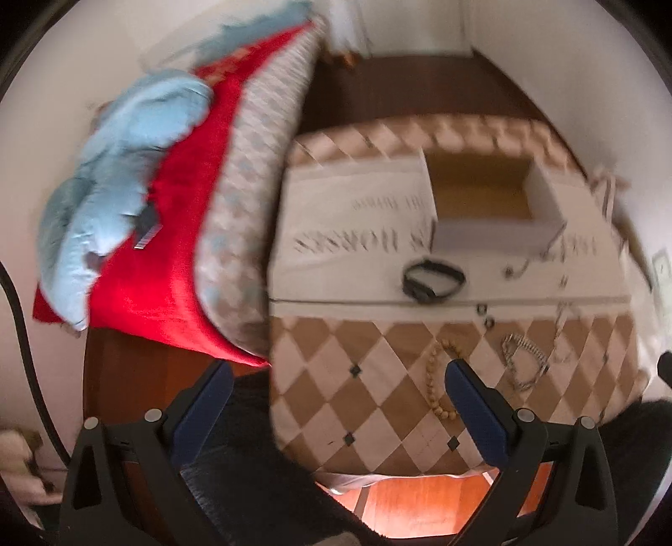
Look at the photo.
<question>What's the camera depth reading for the beads seen at (437, 378)?</question>
<answer>26.1 centimetres.</answer>
<question>Depth to the box seen at (483, 201), please.</question>
<answer>32.3 centimetres.</answer>
<question>Which is farther from the spot the photo was taken from, pixel (515, 263) or the red blanket seen at (168, 252)?</question>
<answer>The red blanket seen at (168, 252).</answer>
